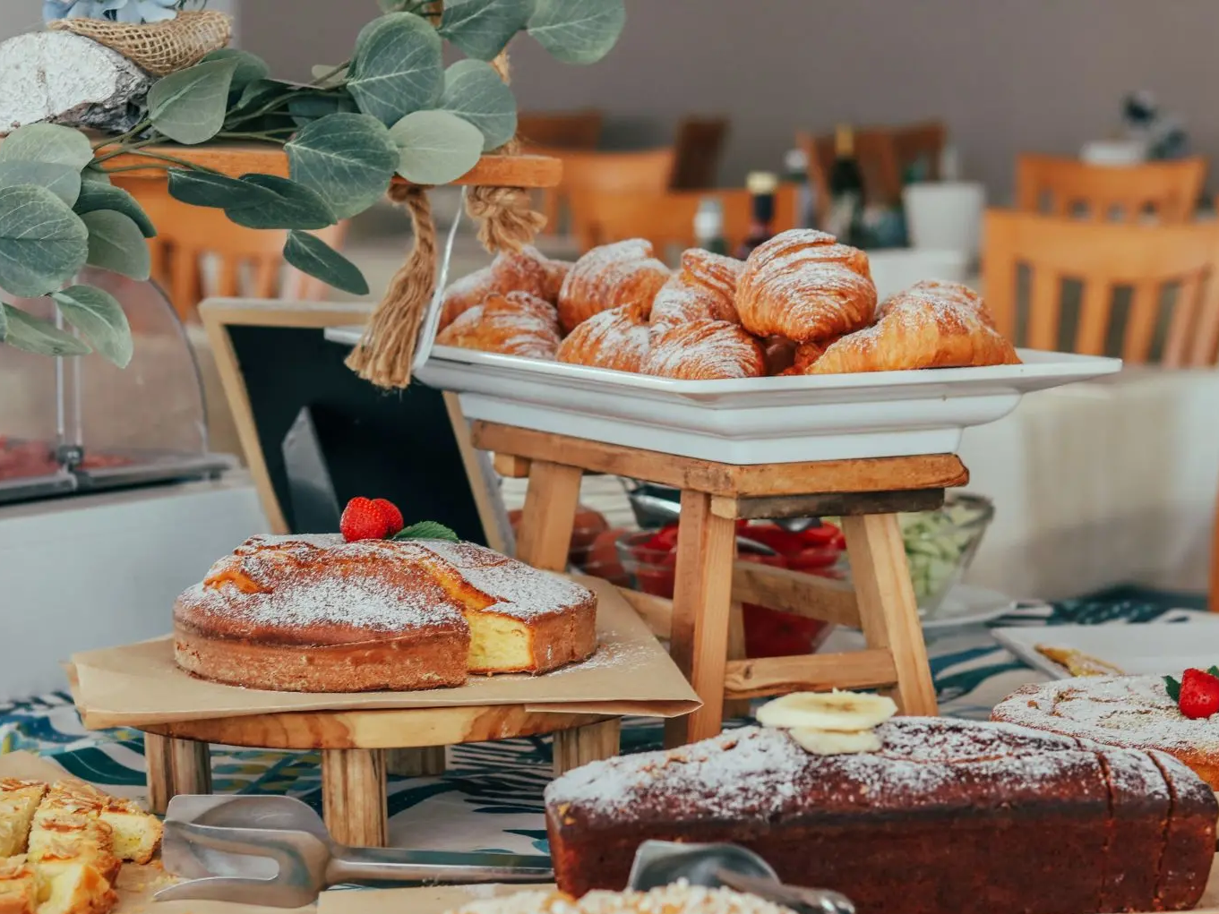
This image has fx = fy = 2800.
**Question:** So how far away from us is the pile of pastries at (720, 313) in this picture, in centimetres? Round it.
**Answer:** 165 cm.

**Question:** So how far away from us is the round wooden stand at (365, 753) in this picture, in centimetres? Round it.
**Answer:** 148 cm.

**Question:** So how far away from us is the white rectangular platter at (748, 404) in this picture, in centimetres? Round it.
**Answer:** 153 cm.

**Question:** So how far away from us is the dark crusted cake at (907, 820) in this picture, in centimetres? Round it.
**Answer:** 131 cm.

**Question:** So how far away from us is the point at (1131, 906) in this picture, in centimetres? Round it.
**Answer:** 133 cm.

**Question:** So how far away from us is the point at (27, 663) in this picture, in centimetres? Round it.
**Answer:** 186 cm.

